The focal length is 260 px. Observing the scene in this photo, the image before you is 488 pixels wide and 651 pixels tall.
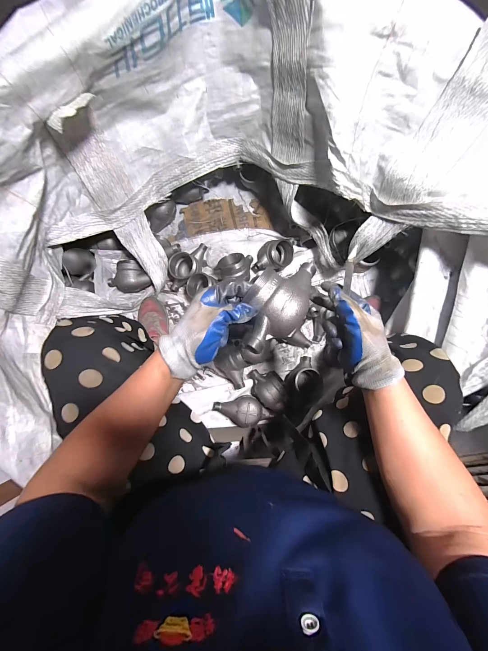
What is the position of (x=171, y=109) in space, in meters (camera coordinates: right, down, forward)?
(-0.173, -0.513, 0.621)

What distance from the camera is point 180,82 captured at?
0.59 metres

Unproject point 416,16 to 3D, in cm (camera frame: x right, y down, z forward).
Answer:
(27.9, -50.2, 42.4)

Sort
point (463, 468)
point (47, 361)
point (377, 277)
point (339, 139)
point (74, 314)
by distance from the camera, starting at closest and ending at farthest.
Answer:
point (463, 468) < point (47, 361) < point (339, 139) < point (74, 314) < point (377, 277)

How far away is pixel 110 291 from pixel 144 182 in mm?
336

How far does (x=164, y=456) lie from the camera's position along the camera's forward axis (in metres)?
0.38

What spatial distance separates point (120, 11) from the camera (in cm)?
42.8

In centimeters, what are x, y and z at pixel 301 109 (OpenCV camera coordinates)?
(12.1, -45.1, 54.5)

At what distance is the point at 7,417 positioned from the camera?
461 mm

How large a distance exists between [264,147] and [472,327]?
65.7cm

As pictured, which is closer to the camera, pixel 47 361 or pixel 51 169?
pixel 47 361

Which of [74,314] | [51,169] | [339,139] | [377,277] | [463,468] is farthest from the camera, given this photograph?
[377,277]

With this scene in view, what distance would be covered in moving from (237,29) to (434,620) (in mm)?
884

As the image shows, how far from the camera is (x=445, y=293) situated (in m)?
0.62

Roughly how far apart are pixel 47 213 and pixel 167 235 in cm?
31.1

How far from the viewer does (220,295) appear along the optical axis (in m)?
0.33

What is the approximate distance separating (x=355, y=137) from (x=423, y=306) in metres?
0.39

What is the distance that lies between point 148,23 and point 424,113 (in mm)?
534

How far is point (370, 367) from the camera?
1.117ft

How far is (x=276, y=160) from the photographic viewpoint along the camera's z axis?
65.7cm

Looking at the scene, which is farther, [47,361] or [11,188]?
[11,188]

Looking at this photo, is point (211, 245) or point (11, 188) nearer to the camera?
point (11, 188)

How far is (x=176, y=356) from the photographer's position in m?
0.31
